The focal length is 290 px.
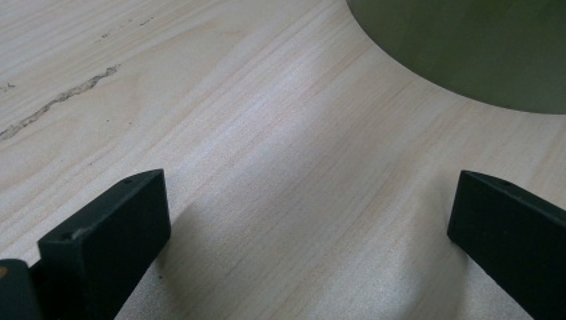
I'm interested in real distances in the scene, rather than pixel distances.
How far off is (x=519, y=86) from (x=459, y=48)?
28 mm

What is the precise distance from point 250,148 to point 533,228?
0.087m

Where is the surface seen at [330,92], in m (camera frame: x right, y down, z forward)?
(0.020, -0.029, 0.126)

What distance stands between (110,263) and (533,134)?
153 millimetres

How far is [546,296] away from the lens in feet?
0.200

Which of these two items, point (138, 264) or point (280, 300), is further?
point (280, 300)

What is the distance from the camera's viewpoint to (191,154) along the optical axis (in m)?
0.112

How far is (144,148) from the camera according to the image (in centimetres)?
11.3

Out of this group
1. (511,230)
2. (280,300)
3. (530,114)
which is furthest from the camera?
(530,114)

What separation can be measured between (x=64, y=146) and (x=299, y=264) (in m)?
0.102

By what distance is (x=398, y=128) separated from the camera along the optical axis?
0.118 metres

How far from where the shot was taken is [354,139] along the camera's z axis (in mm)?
115

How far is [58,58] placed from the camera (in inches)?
5.28

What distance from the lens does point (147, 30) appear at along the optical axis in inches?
5.61

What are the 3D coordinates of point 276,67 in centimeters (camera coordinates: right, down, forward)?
(-0.3, -4.2, 13.2)

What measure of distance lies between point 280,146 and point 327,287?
0.053m

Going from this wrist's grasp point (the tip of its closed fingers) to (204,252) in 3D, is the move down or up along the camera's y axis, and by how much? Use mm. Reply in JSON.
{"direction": "down", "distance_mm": 23}

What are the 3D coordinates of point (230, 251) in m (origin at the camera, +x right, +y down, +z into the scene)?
(-0.018, 0.030, 0.096)

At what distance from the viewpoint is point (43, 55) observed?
135 mm

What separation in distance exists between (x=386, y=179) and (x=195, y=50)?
0.340ft

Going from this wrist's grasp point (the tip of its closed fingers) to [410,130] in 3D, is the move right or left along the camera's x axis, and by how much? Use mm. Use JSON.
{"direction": "right", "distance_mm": 42}

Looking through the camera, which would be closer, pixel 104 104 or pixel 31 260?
pixel 31 260

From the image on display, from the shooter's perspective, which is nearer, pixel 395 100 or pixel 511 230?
pixel 511 230

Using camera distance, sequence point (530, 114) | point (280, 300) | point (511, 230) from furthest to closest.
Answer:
point (530, 114) > point (280, 300) > point (511, 230)

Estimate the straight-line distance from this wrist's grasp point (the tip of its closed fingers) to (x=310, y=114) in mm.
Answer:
28

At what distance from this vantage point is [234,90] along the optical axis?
12.6 centimetres

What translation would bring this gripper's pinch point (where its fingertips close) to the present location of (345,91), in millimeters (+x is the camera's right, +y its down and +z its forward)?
(17, -38, 13)
